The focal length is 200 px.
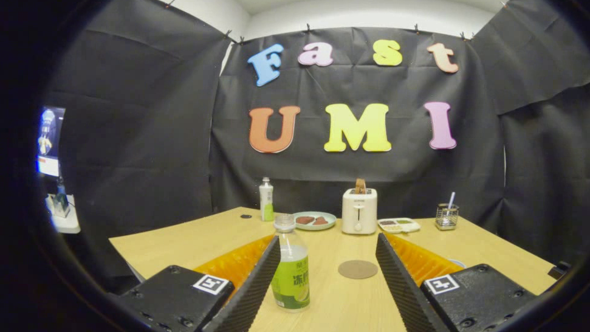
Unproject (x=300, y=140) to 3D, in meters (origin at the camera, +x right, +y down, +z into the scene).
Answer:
(0.028, -0.159, 1.048)

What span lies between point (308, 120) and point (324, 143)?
0.580 feet

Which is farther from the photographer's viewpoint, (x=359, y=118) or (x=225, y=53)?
(x=225, y=53)

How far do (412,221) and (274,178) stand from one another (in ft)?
2.38

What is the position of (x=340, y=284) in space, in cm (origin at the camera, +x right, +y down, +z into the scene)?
(8.3, 29.1, 33.5)

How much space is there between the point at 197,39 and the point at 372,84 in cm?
124.8

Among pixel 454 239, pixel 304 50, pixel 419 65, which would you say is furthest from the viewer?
pixel 304 50

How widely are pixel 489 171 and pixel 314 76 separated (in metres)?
1.23

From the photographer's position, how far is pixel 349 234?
0.67 m

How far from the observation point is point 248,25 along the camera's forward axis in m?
1.42

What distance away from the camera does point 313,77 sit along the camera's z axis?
3.490 ft

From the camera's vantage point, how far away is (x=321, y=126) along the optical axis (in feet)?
3.34

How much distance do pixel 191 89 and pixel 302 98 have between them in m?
0.72

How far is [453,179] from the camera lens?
0.75 meters

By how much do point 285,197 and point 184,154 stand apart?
0.65 metres

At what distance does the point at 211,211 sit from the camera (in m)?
1.14

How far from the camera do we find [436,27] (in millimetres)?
790

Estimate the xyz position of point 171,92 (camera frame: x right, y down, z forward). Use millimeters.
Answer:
(-750, -463, 892)

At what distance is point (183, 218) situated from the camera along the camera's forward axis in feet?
3.15

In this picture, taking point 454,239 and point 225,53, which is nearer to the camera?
point 454,239

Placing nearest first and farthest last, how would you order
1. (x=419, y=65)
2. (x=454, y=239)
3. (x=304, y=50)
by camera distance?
(x=454, y=239)
(x=419, y=65)
(x=304, y=50)

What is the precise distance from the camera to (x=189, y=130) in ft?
3.40
